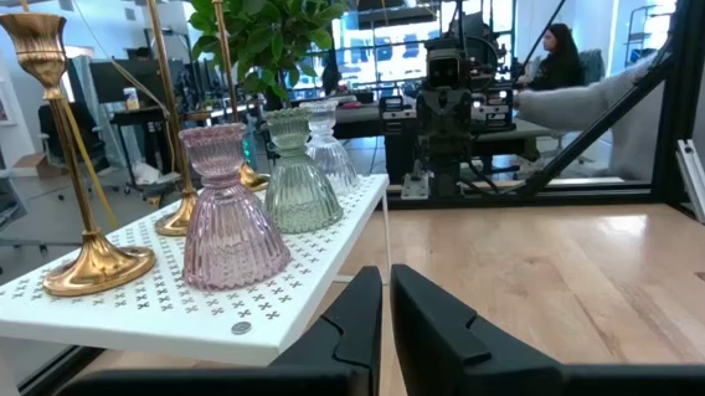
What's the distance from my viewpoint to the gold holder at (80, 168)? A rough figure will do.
25 centimeters.
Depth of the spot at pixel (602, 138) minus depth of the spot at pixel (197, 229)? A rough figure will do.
54 centimeters.
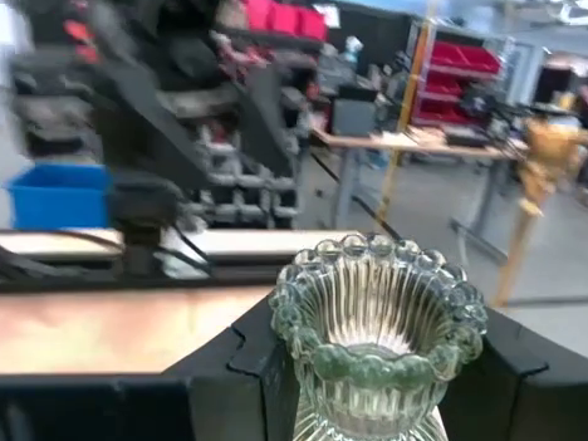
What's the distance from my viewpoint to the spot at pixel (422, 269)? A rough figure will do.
8 centimeters.
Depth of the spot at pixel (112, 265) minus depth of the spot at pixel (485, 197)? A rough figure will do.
-229 centimeters.
